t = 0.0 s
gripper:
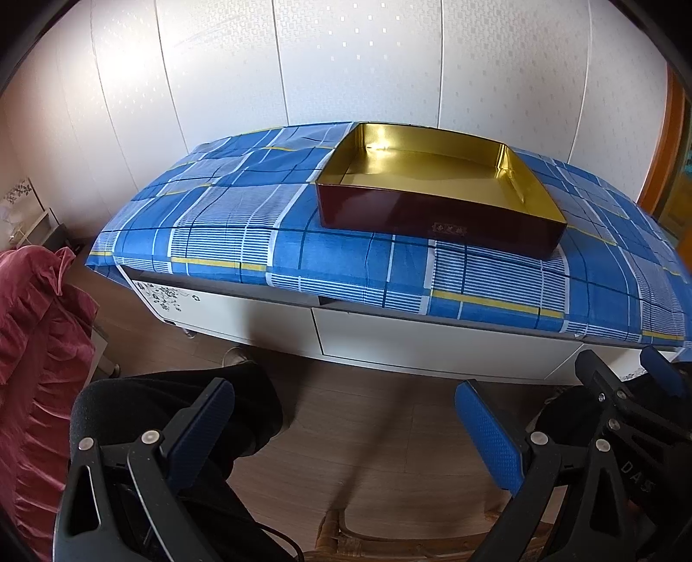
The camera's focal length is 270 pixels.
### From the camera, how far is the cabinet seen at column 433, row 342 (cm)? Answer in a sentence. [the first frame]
The depth of the cabinet seen at column 433, row 342 is 41.6 cm.

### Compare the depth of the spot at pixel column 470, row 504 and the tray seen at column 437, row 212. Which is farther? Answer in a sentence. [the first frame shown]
In terms of distance to the camera, between the spot at pixel column 470, row 504 and the tray seen at column 437, row 212 the larger belongs to the spot at pixel column 470, row 504.

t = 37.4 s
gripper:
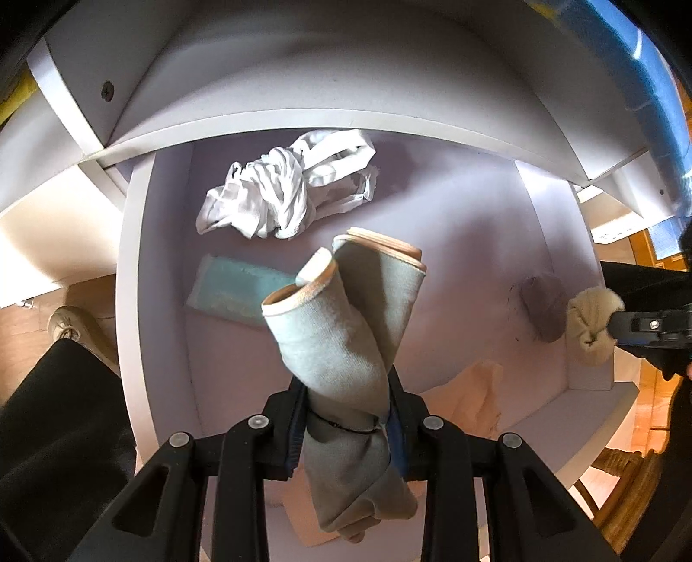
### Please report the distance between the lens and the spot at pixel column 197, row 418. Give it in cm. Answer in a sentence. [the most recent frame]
In camera coordinates, the spot at pixel column 197, row 418 has a depth of 19.1 cm.

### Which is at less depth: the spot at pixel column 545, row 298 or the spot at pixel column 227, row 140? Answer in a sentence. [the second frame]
Weighing the spot at pixel column 545, row 298 against the spot at pixel column 227, row 140 for camera distance, the nearer is the spot at pixel column 227, row 140.

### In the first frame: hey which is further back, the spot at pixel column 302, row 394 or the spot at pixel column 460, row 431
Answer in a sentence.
Between the spot at pixel column 302, row 394 and the spot at pixel column 460, row 431, the more distant from the lens is the spot at pixel column 302, row 394.

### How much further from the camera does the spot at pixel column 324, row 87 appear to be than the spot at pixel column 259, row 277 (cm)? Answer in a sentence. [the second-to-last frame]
The depth of the spot at pixel column 324, row 87 minus the depth of the spot at pixel column 259, row 277 comes out to 26.9 cm.

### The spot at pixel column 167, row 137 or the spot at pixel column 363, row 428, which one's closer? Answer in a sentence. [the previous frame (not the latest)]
Of the two, the spot at pixel column 363, row 428 and the spot at pixel column 167, row 137, the one nearest the camera is the spot at pixel column 363, row 428.

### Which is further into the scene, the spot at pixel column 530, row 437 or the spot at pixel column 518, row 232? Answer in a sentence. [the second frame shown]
Between the spot at pixel column 530, row 437 and the spot at pixel column 518, row 232, the object deeper in the scene is the spot at pixel column 518, row 232.

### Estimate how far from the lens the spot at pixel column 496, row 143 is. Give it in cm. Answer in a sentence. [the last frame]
From the lens, the spot at pixel column 496, row 143 is about 18.0 cm away.

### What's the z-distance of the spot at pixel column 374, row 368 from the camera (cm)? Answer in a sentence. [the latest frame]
The picture puts the spot at pixel column 374, row 368 at a depth of 8.8 cm.

